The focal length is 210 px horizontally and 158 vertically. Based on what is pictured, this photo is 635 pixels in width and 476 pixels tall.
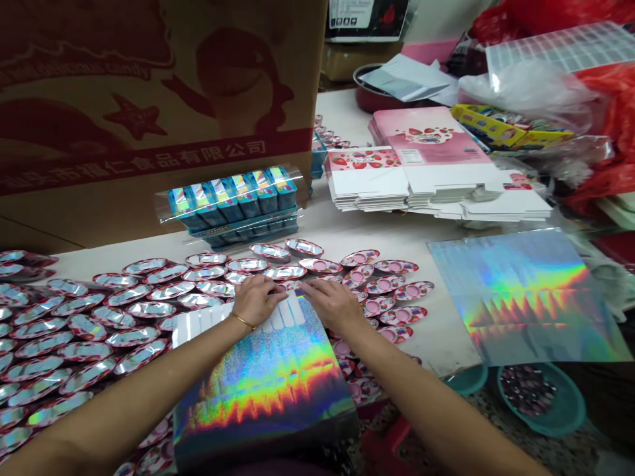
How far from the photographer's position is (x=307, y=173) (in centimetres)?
44.9

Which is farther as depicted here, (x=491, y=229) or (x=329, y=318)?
(x=491, y=229)

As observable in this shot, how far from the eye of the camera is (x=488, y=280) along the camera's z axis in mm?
533

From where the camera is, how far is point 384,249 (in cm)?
55.7

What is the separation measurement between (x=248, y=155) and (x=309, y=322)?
40.4 cm

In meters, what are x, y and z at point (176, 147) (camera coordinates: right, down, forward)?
(-0.215, -0.184, 0.295)

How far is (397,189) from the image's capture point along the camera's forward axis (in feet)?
1.47

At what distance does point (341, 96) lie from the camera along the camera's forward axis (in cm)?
89.9

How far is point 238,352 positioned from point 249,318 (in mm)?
98

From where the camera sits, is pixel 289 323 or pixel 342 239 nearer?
pixel 289 323

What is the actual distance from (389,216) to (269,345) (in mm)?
496

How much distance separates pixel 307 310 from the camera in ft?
1.28

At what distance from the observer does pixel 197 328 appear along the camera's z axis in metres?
0.34

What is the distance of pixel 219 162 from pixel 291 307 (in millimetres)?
368

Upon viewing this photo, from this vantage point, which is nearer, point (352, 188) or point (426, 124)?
point (352, 188)

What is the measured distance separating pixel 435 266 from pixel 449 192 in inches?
9.10

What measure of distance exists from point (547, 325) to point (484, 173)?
1.460 ft

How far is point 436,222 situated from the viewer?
24.50 inches

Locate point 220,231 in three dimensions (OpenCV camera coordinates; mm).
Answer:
(-193, -17, 393)

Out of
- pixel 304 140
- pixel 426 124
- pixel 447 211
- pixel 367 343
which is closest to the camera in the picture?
pixel 367 343

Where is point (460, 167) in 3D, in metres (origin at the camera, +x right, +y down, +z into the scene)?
(0.292, -0.194, 0.480)

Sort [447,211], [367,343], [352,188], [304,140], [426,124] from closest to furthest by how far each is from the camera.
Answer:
[367,343]
[304,140]
[352,188]
[447,211]
[426,124]

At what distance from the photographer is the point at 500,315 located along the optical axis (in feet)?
1.67
